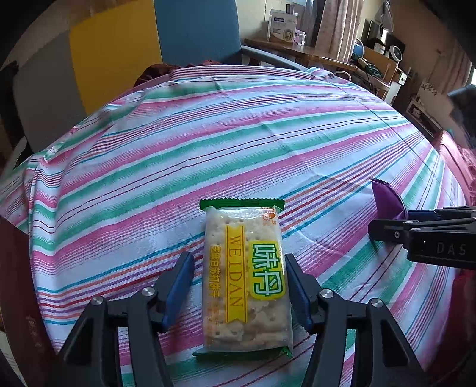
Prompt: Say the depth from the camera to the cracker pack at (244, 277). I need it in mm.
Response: 96 millimeters.

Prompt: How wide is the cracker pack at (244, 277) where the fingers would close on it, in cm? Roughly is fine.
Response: It measures about 5 centimeters.

